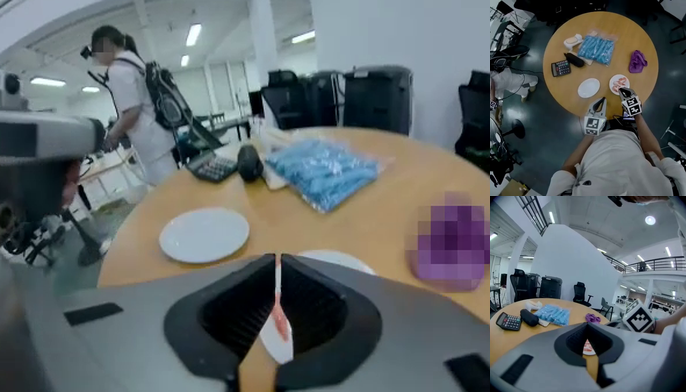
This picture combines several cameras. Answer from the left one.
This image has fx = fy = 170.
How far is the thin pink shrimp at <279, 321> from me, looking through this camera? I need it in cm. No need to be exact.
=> 18 cm
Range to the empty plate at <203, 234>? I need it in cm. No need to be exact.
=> 33 cm
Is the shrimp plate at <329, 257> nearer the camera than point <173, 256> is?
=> yes
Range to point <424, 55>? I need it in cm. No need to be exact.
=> 77 cm
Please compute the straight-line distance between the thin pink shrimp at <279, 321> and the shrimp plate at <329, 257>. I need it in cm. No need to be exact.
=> 11 cm
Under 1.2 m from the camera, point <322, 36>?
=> no
